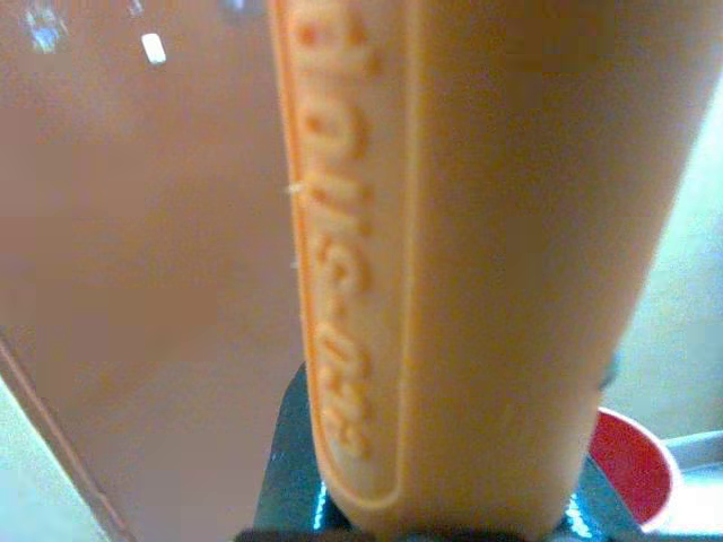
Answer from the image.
Is the point at (706, 332) nearer the camera than the point at (368, 121), or is it the reverse?
A. the point at (706, 332) B. the point at (368, 121)
B.
Find the real distance, not the image one, between the point at (90, 524) and the point at (706, 332).
A. 43.9 cm B. 131.2 cm C. 75.8 cm
B.
Guess how far the point at (90, 524) is from the lens.
A. 44.4 cm B. 95.5 cm
B.
Is the separation between the point at (360, 438) and the camera under 10 cm?
A. No B. Yes
B.
Who's farther from the camera here, the point at (105, 67) or the point at (2, 372)?
A. the point at (2, 372) B. the point at (105, 67)
A.
Distance, the point at (105, 67) to the point at (2, 372)?
A. 86.8 cm B. 53.3 cm
B.
Please report the distance between the lens and the point at (322, 297).
A. 15.8 cm B. 9.9 cm C. 6.2 cm
C.
